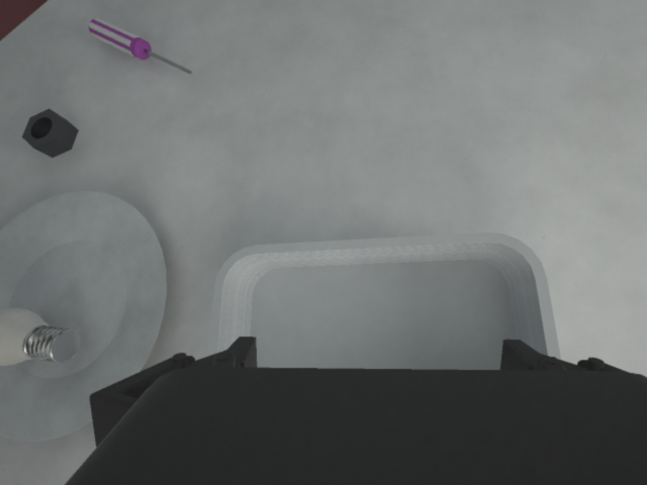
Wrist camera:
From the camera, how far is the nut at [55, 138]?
Approximately 34.8 centimetres
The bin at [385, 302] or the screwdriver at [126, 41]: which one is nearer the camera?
The bin
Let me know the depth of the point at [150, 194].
Approximately 33.2 centimetres
